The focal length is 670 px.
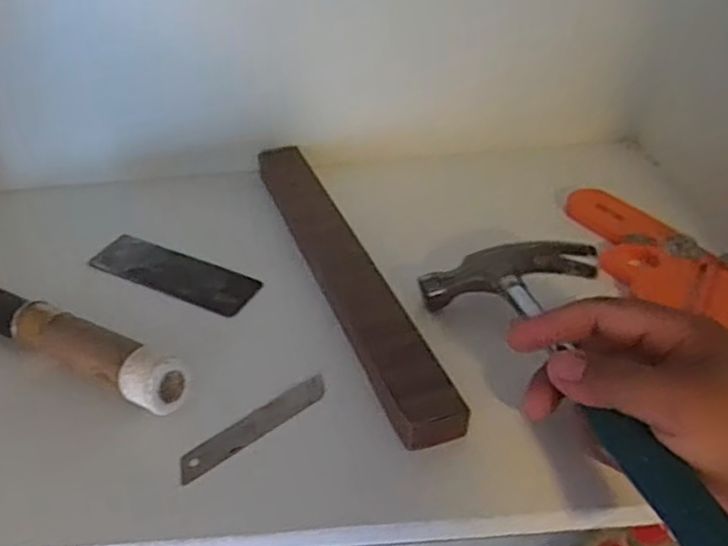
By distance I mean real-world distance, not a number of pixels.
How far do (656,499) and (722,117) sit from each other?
31.5 cm

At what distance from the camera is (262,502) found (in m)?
0.46

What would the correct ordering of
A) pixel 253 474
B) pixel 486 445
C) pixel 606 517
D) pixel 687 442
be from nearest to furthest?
1. pixel 687 442
2. pixel 606 517
3. pixel 486 445
4. pixel 253 474

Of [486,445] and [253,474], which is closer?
[486,445]

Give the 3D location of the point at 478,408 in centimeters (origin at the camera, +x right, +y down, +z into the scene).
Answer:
(6.4, 7.9, 39.3)

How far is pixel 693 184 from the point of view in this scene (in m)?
0.53

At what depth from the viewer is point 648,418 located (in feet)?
1.00

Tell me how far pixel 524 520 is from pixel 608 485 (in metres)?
0.04

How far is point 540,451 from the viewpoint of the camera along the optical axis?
0.36 m

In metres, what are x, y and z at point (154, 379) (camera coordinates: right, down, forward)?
(-0.112, 0.057, 0.344)

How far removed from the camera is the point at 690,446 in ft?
0.96

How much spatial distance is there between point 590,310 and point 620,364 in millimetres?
36

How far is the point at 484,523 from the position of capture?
337 mm

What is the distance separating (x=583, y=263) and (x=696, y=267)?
0.09 metres

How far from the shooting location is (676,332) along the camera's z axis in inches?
12.48

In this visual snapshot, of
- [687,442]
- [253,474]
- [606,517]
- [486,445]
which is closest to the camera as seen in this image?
[687,442]

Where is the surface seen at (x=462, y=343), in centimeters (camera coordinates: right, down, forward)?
(5.9, 4.5, 42.7)

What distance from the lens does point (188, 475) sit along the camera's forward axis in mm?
348

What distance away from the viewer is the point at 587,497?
1.138ft

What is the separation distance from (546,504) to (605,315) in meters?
0.10

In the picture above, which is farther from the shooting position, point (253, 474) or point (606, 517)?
point (253, 474)

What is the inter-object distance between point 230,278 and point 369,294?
0.11 meters
